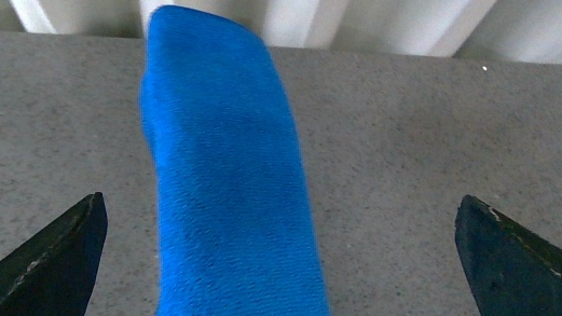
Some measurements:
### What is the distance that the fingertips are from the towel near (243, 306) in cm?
14.4

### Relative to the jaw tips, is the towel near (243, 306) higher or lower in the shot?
lower

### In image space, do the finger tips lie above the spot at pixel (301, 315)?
yes

